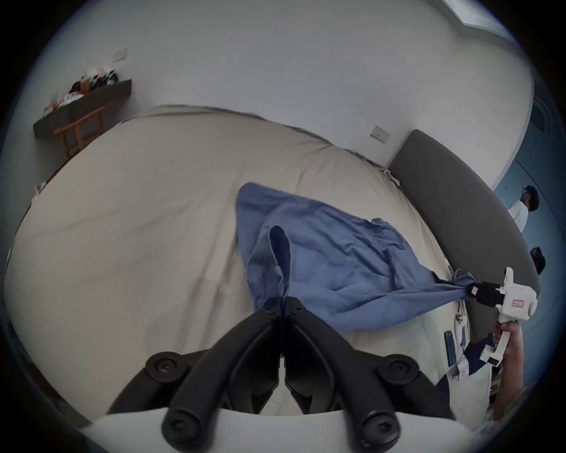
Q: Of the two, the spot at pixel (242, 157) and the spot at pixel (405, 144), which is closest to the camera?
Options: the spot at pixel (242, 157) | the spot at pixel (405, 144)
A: the spot at pixel (242, 157)
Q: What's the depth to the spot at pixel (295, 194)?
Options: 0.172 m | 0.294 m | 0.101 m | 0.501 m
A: 0.501 m
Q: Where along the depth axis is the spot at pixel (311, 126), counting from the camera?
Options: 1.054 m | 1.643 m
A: 1.054 m
